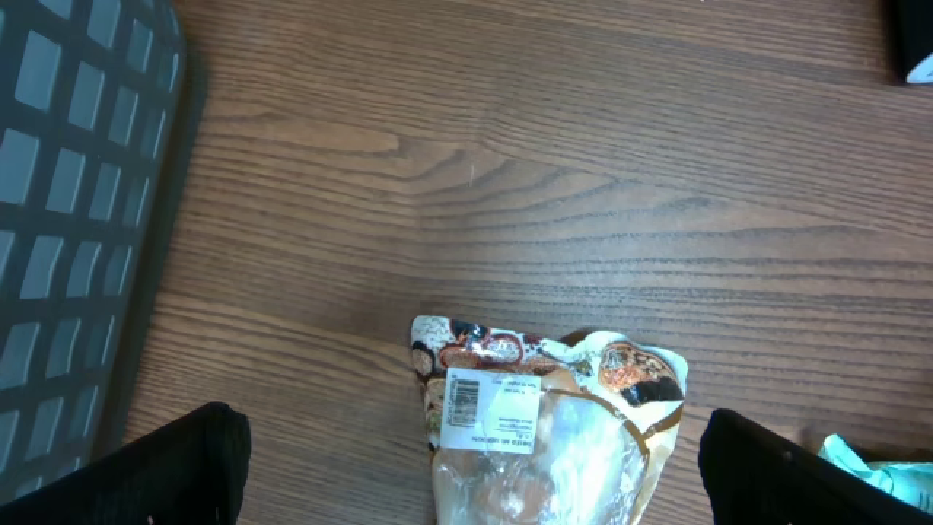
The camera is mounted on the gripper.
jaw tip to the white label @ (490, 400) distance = 0.149m
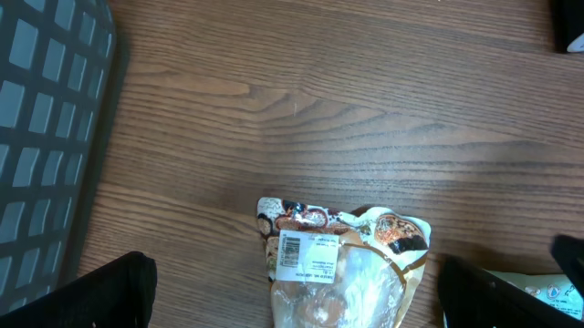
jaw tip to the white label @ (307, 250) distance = 0.149m
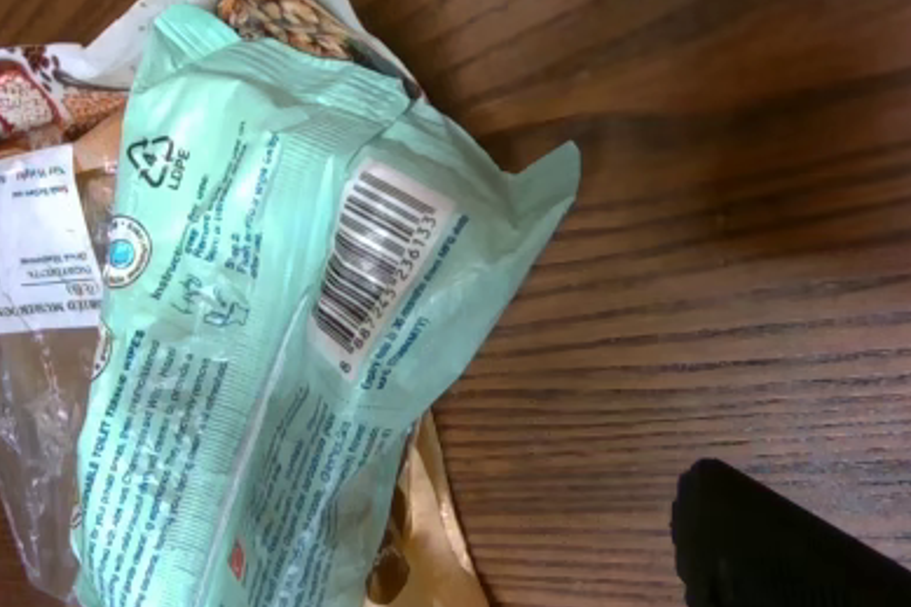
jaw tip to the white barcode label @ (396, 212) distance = 0.039m
